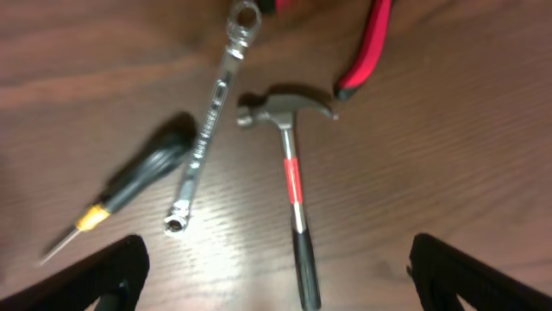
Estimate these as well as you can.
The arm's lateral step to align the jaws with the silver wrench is 2.0 cm to the left.
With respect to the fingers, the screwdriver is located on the left.
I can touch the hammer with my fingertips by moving 0.2 cm to the right, 2.1 cm up and 11.0 cm forward.
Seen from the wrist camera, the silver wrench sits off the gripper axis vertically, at 6.7 cm up.
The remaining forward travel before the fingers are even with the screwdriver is 9.1 cm.
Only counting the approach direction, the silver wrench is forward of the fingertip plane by 11.8 cm.
